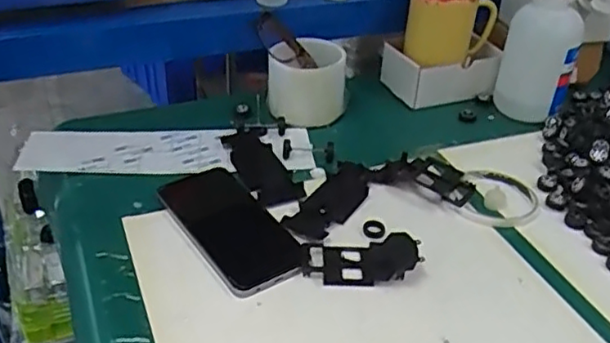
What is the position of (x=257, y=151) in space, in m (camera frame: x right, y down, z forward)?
(-0.051, -0.021, 0.676)

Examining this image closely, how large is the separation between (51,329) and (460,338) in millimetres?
622

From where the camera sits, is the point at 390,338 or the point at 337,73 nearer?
the point at 390,338

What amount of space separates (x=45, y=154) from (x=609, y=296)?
53.7 cm

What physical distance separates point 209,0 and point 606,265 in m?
0.505

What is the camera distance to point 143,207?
59.3 cm

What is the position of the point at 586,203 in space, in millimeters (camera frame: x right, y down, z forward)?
(269, 31, 608)

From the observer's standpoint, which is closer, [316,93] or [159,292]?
[159,292]

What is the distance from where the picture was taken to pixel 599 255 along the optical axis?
569 mm

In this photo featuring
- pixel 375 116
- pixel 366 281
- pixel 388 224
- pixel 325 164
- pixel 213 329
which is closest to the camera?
pixel 213 329

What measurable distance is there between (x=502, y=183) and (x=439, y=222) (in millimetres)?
91

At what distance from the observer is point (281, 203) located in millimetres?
606

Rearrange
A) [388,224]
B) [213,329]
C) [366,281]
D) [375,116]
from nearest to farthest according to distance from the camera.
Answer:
[213,329] → [366,281] → [388,224] → [375,116]

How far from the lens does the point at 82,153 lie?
647 mm

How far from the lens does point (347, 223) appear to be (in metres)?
0.582

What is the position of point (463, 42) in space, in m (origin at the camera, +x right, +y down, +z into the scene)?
(0.192, -0.157, 0.773)

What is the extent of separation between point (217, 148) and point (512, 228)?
311 mm

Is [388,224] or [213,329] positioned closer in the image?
[213,329]

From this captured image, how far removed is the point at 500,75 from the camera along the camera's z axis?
30.36 inches

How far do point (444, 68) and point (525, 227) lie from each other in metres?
0.239

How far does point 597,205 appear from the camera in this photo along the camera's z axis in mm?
604

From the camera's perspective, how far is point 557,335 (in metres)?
0.486

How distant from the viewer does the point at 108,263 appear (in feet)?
1.759
